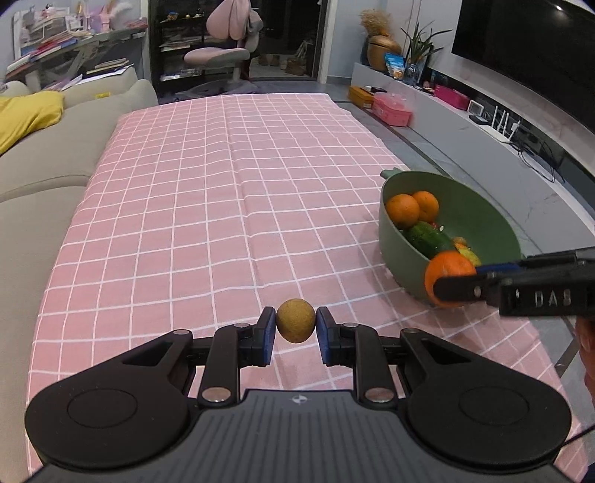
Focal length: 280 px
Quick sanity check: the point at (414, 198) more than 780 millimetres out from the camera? no
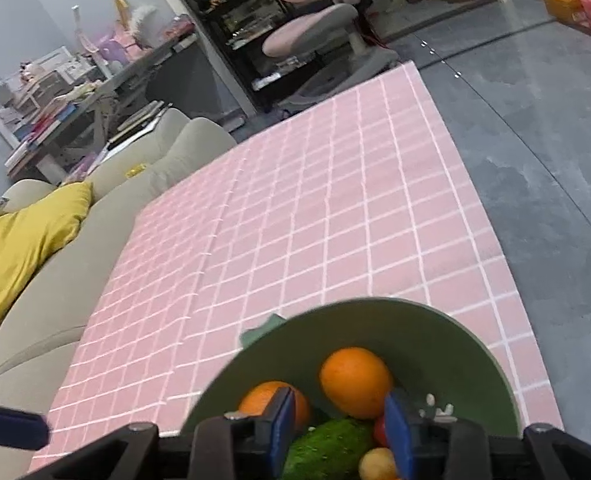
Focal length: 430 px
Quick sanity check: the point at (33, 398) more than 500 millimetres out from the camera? yes
